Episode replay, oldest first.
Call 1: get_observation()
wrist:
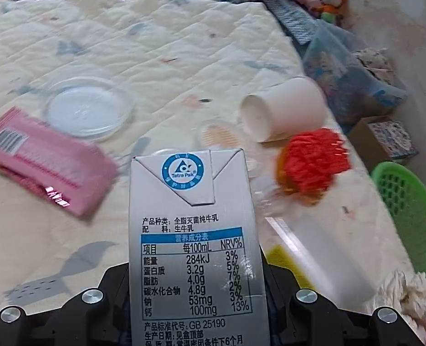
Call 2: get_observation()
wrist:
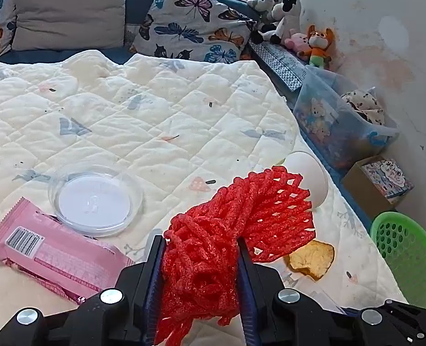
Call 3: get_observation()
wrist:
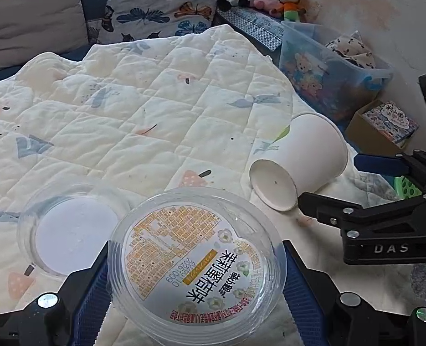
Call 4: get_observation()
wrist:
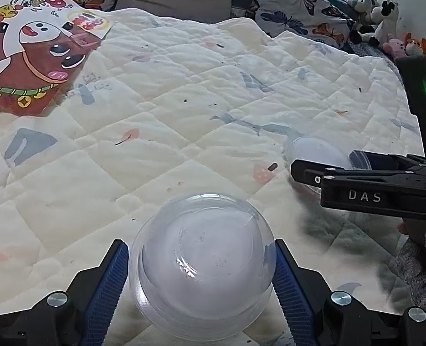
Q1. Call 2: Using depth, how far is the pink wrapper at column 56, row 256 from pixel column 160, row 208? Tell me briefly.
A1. Estimated: 12.5 cm.

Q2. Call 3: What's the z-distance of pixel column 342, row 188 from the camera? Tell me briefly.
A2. 29.1 cm, roughly.

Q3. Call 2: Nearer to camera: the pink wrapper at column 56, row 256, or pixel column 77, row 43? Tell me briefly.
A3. The pink wrapper at column 56, row 256 is closer.

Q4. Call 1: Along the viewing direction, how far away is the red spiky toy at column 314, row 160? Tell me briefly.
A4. Close to 23.1 cm.

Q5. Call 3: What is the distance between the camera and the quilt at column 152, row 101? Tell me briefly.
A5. The quilt at column 152, row 101 sits about 34.9 cm away.

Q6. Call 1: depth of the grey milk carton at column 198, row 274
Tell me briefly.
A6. Approximately 8.3 cm.

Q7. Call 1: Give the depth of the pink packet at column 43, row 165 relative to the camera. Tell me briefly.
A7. It's roughly 18.0 cm from the lens.

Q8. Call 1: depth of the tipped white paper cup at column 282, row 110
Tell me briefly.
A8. About 27.7 cm from the camera.

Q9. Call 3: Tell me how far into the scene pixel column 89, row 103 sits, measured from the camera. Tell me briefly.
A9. Its depth is about 32.8 cm.

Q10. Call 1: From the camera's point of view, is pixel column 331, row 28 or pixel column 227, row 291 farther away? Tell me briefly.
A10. Pixel column 331, row 28 is deeper.

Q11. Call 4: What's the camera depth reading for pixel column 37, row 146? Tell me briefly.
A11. The camera is 21.2 cm from pixel column 37, row 146.

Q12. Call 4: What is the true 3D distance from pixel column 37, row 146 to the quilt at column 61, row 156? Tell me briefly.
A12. It comes to 2.7 cm.

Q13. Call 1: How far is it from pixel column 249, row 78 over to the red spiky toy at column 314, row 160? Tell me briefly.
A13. Just about 20.7 cm.

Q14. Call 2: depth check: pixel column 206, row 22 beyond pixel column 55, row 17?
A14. yes

